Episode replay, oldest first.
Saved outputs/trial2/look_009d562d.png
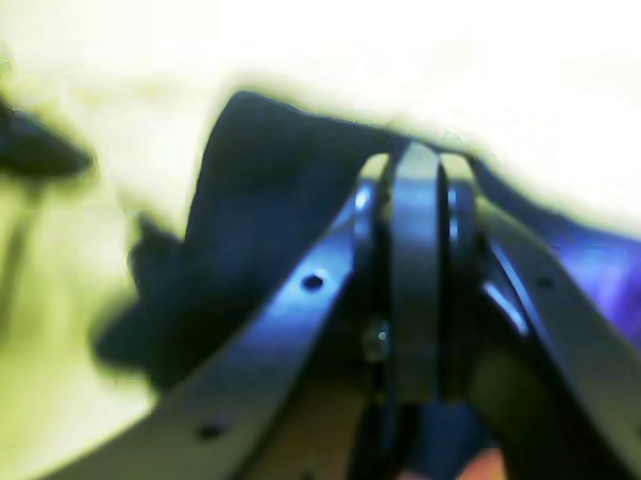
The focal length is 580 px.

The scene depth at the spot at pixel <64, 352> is 0.31m.
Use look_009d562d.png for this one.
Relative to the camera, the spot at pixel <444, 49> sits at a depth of 0.30m.
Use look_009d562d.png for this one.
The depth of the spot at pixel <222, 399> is 0.06m.
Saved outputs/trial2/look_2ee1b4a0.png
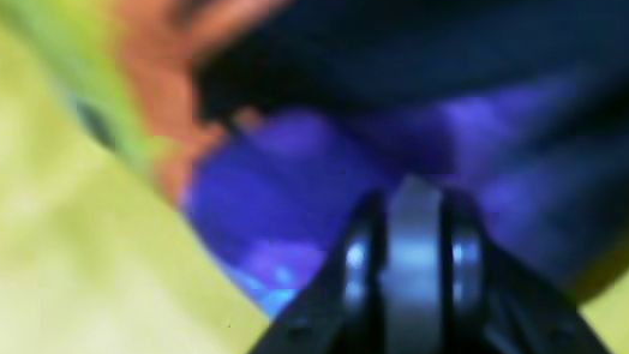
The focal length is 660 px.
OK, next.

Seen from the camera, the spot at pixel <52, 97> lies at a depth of 0.20m.
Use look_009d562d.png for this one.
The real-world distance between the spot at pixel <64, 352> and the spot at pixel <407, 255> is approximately 0.26m.
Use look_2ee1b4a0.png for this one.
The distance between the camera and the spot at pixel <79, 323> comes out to 0.18m.
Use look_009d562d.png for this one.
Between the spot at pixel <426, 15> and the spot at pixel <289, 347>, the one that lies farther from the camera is the spot at pixel <426, 15>.
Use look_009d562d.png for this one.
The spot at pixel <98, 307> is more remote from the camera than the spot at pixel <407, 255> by 0.22m.
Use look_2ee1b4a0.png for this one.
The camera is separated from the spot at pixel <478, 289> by 0.09m.
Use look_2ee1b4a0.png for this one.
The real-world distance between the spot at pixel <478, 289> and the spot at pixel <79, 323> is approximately 0.13m.
